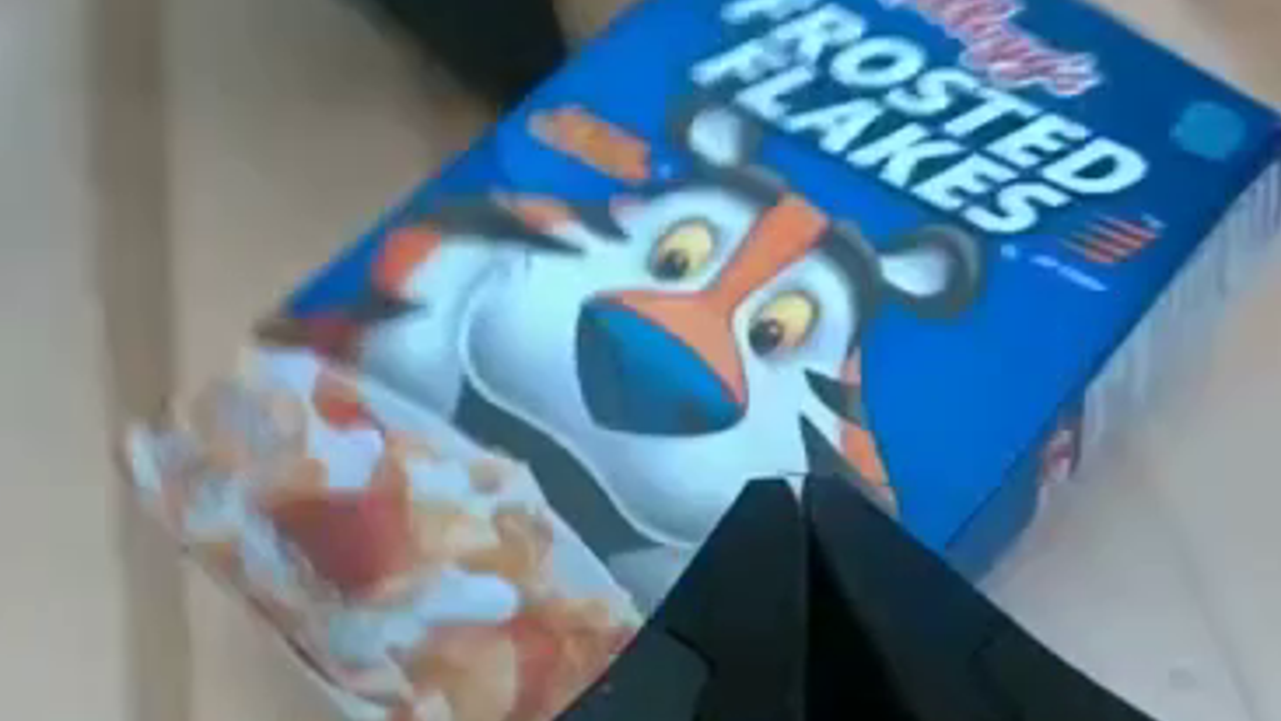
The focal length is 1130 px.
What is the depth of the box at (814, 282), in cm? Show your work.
Real size ≈ 12.9 cm
Edge pixels: (333, 690), (1118, 25)
Size in the image = √((1118 − 333)² + (690 − 25)²) = 1029 px
Distance = focal length × real size ÷ size in the image = 1130 × 12.9 ÷ 1029 = 14.2 cm
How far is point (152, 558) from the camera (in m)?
0.160
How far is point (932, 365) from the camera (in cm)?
12.9
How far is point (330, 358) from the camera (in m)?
0.137
